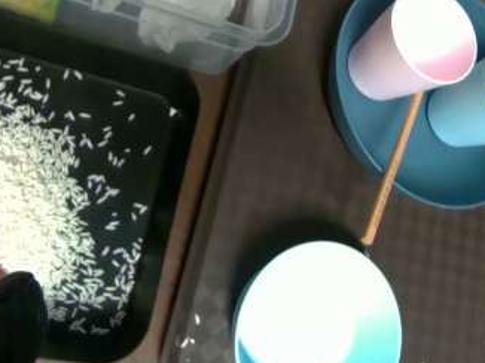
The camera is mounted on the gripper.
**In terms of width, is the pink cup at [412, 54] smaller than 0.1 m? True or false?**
True.

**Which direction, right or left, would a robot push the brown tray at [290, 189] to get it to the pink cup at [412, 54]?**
right

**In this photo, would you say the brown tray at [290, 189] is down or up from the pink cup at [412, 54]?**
down

